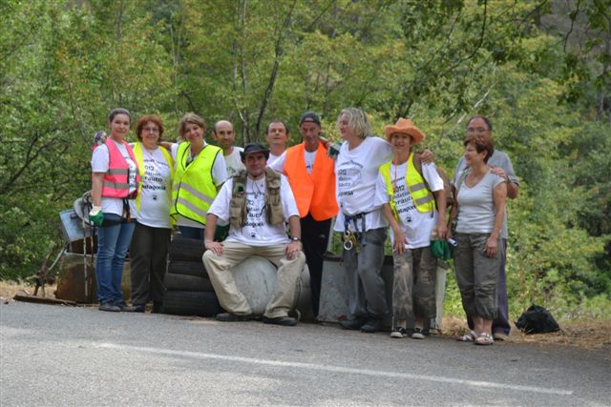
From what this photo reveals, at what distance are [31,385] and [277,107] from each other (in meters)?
26.1

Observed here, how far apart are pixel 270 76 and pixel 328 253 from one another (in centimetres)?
2120

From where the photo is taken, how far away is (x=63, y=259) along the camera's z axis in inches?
485

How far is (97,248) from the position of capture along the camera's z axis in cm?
1187

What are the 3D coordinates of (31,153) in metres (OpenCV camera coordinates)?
(-7.13, -1.29, 28.00)

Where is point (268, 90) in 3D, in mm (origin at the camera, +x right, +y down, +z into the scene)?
(-1088, -3363, 31812)

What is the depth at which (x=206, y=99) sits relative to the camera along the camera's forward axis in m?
34.7

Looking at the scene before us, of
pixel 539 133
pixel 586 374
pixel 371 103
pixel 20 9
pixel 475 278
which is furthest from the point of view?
pixel 539 133

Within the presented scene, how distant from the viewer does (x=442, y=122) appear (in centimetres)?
3073

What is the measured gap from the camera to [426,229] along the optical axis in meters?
9.98

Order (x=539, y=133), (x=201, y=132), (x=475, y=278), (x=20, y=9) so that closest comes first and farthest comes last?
1. (x=475, y=278)
2. (x=201, y=132)
3. (x=20, y=9)
4. (x=539, y=133)

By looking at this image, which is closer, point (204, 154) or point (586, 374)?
point (586, 374)

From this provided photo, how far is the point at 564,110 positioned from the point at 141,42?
21.8 meters

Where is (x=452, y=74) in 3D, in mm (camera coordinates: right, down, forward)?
(1737, -1527, 12734)

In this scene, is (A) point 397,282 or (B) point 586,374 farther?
(A) point 397,282

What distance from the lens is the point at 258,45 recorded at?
3192 cm

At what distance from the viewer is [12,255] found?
27.5 metres

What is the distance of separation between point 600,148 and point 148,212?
36103mm

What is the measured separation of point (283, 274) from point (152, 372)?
3.26 metres

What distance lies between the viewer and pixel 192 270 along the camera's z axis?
11.0 m

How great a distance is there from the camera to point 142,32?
29.8 meters

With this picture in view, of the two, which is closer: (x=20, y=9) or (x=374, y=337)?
(x=374, y=337)

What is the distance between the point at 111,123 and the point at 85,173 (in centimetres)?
1718
